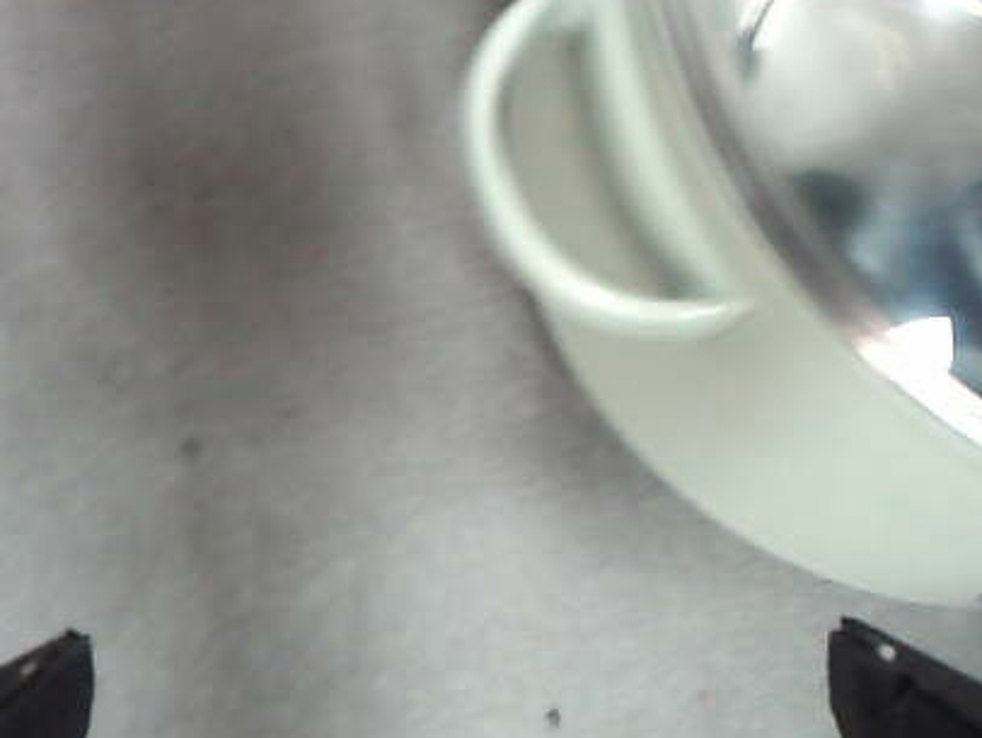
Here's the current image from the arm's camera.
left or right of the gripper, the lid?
right

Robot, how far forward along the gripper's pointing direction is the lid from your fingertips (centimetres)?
about 24.8 cm

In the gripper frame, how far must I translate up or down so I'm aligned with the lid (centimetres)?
6.3 cm up

